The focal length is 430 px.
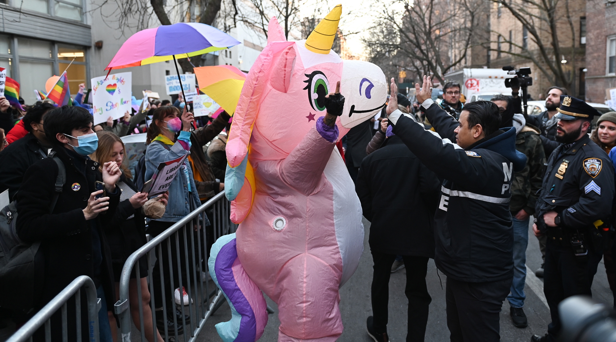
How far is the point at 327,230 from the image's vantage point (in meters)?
2.70

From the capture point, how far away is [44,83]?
14.8 m

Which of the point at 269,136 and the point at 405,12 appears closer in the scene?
the point at 269,136

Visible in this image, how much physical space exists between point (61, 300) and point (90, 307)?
1.32 ft

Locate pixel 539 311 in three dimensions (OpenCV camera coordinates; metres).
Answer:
(2.37, 1.44, 4.45)

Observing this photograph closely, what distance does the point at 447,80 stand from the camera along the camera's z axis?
2412 cm

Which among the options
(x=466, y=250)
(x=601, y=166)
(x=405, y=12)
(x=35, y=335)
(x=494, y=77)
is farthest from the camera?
(x=405, y=12)

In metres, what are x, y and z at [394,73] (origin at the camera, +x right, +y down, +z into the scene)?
(8.37, -9.41, 41.88)

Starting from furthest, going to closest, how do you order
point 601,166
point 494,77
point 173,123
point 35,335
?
point 494,77 → point 173,123 → point 601,166 → point 35,335

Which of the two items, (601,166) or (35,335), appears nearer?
(35,335)

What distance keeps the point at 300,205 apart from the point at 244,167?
42cm

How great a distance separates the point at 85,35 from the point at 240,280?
16735mm

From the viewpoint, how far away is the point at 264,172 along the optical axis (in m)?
2.71

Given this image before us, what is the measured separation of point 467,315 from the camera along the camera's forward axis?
287 centimetres

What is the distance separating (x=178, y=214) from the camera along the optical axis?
4.04m

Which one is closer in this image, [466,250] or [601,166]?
[466,250]

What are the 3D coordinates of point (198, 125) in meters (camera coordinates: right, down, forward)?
(-2.54, -1.06, 10.08)

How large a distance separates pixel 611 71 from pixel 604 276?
20569mm

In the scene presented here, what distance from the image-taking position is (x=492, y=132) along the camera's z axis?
294 cm

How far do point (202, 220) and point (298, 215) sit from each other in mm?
1581

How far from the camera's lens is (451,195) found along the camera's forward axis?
2.88m

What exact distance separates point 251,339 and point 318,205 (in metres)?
0.95

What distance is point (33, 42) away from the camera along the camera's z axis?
1417 cm
